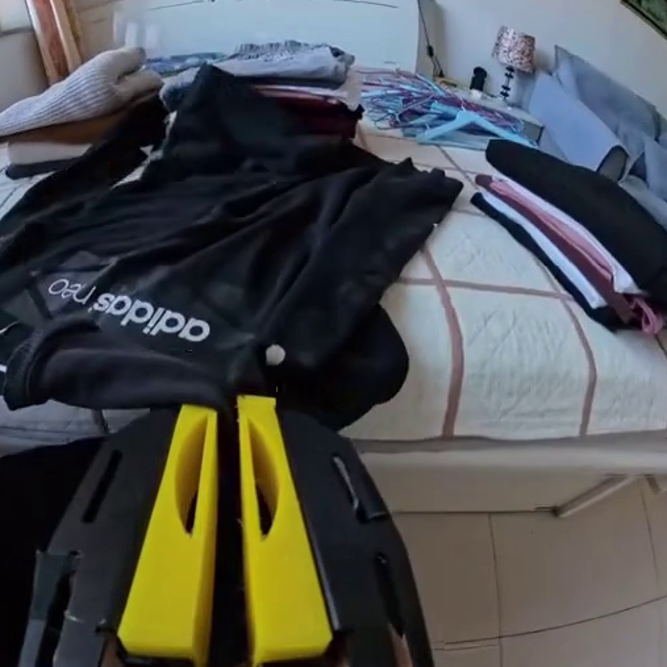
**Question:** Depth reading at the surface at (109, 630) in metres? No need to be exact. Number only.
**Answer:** 0.04

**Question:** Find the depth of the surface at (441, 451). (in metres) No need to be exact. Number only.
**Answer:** 0.37

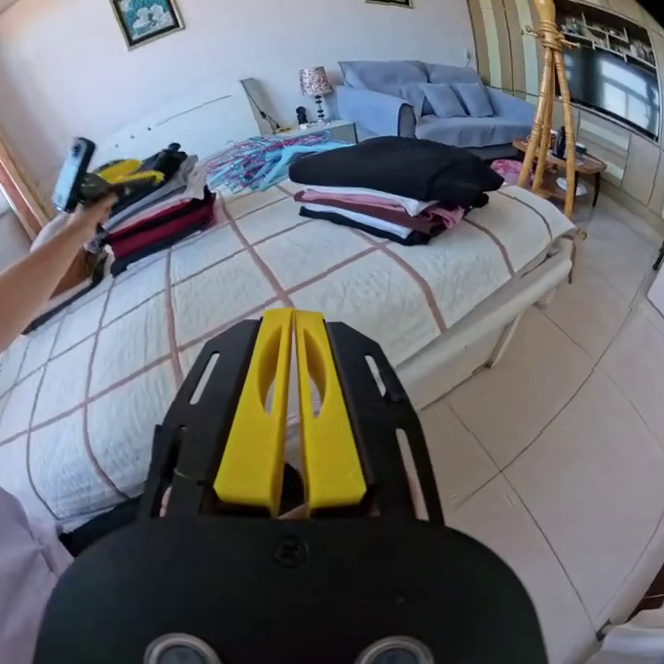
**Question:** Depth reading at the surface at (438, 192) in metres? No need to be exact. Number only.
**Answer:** 0.33

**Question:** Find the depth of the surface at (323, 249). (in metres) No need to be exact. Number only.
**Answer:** 0.44

